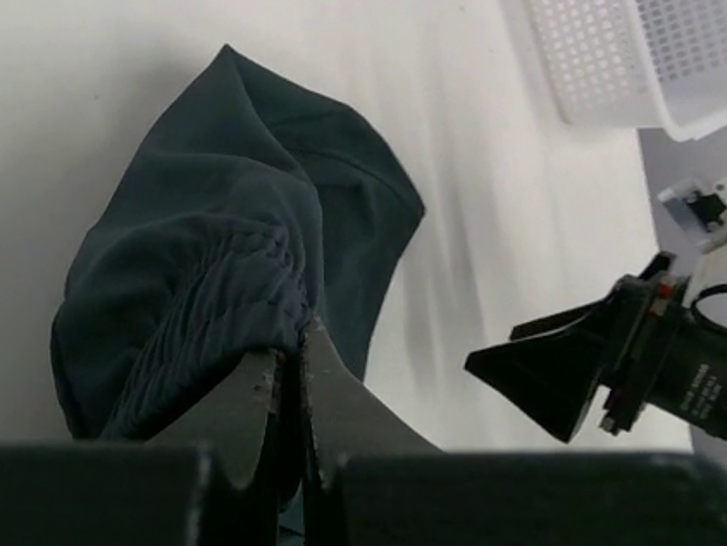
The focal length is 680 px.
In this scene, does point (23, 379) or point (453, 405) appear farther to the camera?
point (453, 405)

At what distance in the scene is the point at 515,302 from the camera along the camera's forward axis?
1.919 feet

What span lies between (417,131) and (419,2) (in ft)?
0.375

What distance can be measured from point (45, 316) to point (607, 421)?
1.005ft

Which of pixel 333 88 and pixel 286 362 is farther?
pixel 333 88

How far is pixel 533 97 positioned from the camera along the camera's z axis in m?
0.650

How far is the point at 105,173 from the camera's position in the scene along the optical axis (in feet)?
1.139

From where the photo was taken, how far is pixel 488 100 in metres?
0.597

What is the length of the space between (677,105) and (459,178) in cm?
32.7

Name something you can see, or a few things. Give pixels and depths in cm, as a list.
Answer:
- gathered dark shorts (243, 233): 16.1 cm

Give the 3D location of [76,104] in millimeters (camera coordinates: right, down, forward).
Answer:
(-153, -89, 340)

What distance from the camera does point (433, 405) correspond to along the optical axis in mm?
498

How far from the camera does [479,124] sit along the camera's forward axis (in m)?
0.583

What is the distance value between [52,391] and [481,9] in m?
0.491

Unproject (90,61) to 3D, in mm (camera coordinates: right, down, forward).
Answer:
(-149, -115, 348)

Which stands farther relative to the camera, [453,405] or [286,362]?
[453,405]

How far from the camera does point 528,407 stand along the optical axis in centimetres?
41.9

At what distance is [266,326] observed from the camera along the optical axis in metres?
0.128
